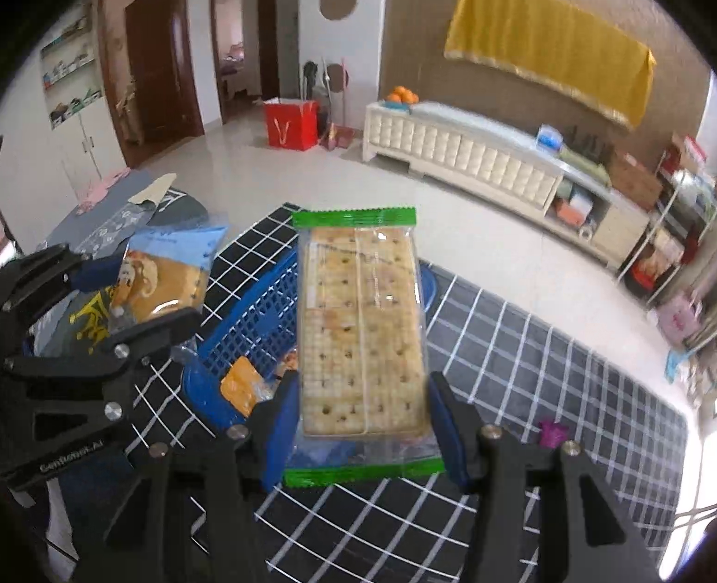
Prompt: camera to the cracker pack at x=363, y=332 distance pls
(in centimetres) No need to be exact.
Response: 11 cm.

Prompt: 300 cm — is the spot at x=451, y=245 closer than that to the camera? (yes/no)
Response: Yes.

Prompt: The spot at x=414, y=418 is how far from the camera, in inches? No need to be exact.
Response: 4 in.

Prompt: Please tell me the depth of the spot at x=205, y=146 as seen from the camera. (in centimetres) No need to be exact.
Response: 200 cm.

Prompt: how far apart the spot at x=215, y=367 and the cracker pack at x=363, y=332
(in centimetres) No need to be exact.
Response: 22 cm.

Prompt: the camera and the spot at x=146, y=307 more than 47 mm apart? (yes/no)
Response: Yes.

